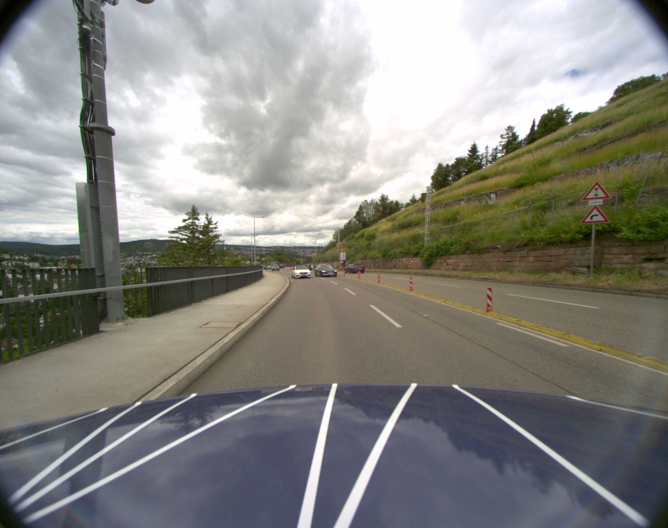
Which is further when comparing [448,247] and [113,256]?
[448,247]

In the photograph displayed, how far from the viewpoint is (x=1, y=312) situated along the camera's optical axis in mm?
3145

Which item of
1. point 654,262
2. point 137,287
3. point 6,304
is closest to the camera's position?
point 6,304

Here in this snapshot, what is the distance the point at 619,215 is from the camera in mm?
9642

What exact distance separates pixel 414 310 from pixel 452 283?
899cm

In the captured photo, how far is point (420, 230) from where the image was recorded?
3008 cm

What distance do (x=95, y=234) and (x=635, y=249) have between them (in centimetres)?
1712

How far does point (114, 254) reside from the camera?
5.18m

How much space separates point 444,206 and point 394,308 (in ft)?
99.7

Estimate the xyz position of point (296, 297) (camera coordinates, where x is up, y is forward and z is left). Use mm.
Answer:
(-1591, 12027, 2010)

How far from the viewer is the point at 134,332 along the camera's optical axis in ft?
17.4

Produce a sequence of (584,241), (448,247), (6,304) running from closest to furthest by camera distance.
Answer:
(6,304) < (584,241) < (448,247)

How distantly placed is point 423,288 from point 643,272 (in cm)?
814

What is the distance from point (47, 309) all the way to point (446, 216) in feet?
106

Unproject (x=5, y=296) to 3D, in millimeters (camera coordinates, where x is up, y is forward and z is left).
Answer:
(-414, 3308, 4657)

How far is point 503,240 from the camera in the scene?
1489 cm

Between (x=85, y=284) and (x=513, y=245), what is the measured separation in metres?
18.3

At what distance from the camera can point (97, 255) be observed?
5.10 metres

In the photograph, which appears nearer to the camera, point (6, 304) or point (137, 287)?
point (6, 304)

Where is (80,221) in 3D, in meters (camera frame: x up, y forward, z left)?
(0.94, 4.89, 5.32)

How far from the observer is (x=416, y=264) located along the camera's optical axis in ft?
82.0

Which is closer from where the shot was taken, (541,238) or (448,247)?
(541,238)

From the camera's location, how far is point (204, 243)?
28.7 meters
